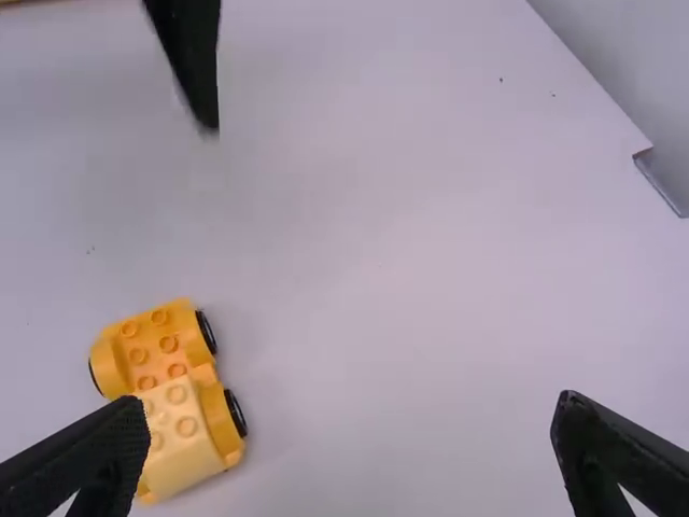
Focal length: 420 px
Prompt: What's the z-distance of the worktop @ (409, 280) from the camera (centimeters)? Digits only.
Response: 28.2

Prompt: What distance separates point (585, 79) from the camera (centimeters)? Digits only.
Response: 38.6

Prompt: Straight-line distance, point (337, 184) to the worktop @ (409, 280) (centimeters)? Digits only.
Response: 8.8

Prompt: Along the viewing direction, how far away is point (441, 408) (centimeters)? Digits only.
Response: 25.0

